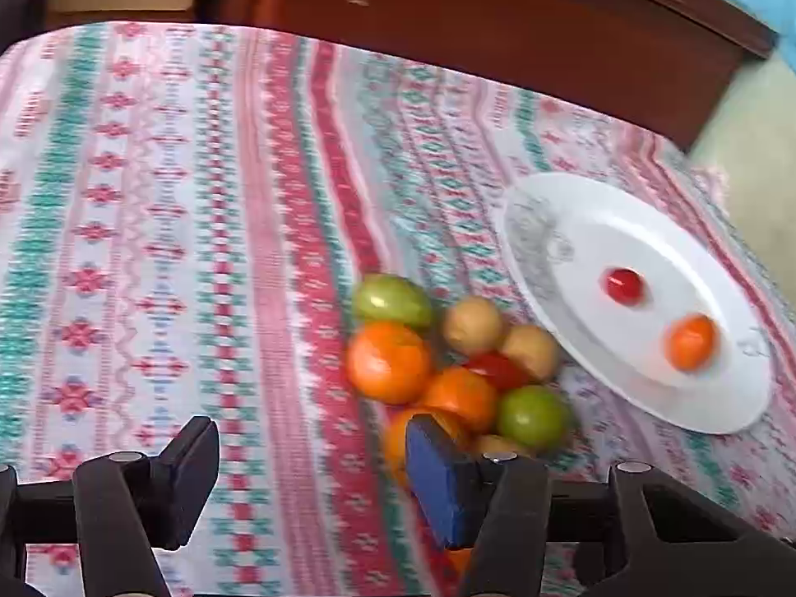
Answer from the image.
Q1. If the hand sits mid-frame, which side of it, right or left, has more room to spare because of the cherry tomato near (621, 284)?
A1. Left

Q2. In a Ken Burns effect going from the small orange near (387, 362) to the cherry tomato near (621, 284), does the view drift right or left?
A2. Right

